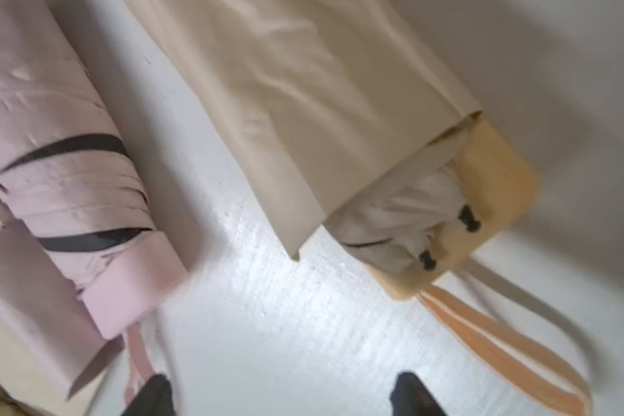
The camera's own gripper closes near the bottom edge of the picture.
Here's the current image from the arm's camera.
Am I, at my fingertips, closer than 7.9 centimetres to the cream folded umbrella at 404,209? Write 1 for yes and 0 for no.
1
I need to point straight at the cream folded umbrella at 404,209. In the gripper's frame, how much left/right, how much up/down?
right by 3.2 centimetres, then up by 2.8 centimetres
